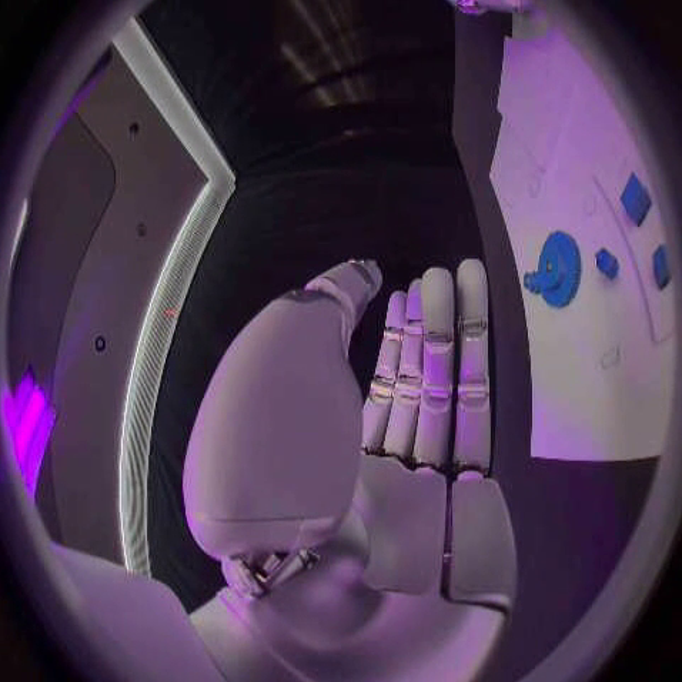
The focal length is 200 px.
Q: How far away from the viewer does pixel <515, 298> sit, in cm?
A: 21.6 cm
Q: Is pixel <227, 176> less than 200 cm away from where the picture was taken? Reply YES or NO.
A: YES
Q: Which object has the greater depth, pixel <498, 421> or pixel <227, 181>?
A: pixel <227, 181>
Q: Pixel <515, 298> is how far from pixel <186, 260>, in cm?
A: 166.8 cm
Q: From where this photo was taken, how far away is pixel <199, 237>, in cm?
A: 112.4 cm
Q: So how far away from us is pixel <210, 213> in this picture, in cm?
A: 116.2 cm
